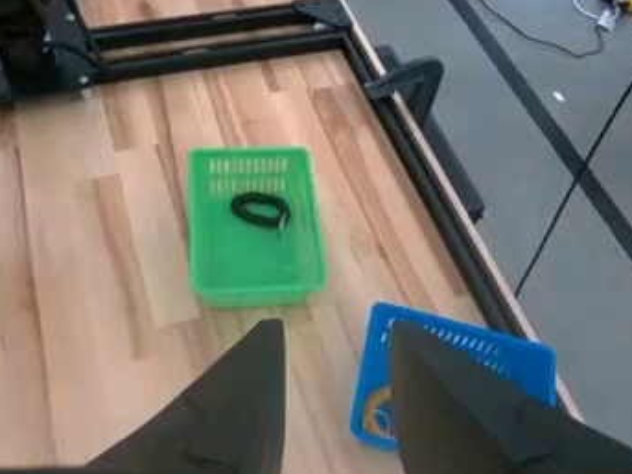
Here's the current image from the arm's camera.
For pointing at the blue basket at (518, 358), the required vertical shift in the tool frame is down.
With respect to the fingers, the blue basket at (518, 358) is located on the right.
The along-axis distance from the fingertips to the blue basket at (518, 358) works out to 34 centimetres.
